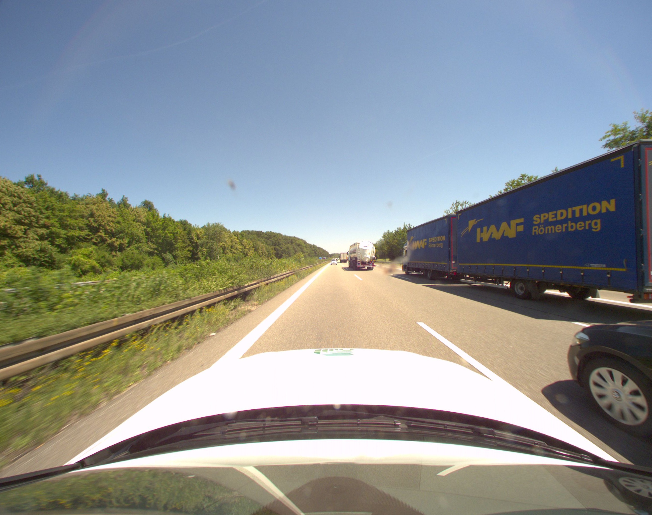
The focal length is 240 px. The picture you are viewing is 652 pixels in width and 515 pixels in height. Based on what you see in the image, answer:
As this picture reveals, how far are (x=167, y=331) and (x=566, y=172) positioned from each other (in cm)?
1063

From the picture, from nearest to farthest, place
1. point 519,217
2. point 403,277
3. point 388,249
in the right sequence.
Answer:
point 519,217 < point 403,277 < point 388,249

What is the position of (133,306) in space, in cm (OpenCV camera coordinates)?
(-333, 85, 412)

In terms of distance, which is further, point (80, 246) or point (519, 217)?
point (80, 246)

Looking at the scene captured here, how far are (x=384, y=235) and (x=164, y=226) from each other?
195 feet

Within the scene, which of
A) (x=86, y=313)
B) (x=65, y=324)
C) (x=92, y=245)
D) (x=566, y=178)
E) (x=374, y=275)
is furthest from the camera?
(x=92, y=245)

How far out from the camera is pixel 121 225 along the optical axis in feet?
132

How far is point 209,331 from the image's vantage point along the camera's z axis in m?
5.07

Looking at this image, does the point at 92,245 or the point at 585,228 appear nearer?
the point at 585,228

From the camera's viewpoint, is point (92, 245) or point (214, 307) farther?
point (92, 245)

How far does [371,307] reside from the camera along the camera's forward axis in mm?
7587

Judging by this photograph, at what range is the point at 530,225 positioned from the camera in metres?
8.14

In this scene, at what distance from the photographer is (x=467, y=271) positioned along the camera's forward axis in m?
12.2

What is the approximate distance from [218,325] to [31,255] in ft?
127

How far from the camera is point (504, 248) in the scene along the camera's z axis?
9404 millimetres

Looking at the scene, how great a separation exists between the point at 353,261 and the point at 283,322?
3099cm

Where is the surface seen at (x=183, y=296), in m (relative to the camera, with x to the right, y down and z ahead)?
(-3.07, 0.83, 5.10)

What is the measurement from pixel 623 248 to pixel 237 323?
29.7ft

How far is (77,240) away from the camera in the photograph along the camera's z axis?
124 feet

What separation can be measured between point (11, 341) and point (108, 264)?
39447 millimetres

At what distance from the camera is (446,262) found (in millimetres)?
13992

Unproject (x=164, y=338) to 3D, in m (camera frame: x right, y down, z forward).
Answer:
(-2.75, 1.35, 4.05)

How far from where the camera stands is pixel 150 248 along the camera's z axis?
47628mm
